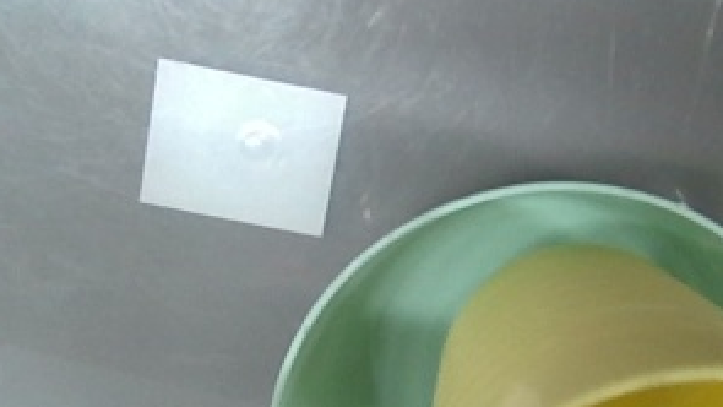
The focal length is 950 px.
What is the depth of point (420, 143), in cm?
22.9
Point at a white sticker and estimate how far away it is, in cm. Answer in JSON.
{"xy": [241, 150], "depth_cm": 22.8}
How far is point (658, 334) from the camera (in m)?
0.15
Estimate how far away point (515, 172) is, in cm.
23.2
